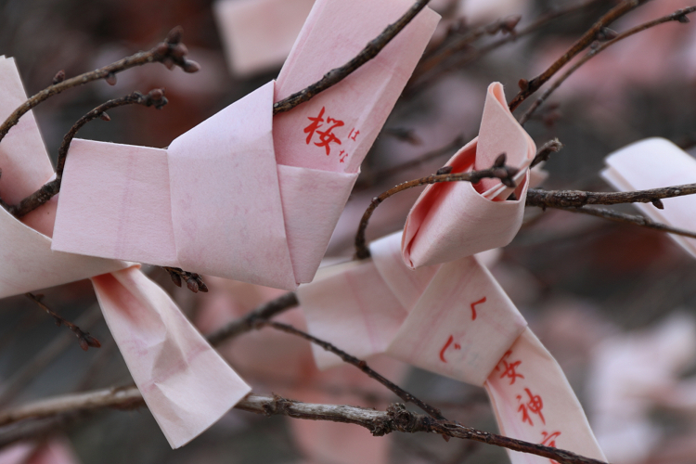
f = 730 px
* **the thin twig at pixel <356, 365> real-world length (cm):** 4.9
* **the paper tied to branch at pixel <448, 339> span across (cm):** 2.7
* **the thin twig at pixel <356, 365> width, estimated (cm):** 0.2
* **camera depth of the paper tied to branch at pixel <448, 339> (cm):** 17.7
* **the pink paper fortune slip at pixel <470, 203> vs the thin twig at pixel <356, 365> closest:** pink paper fortune slip
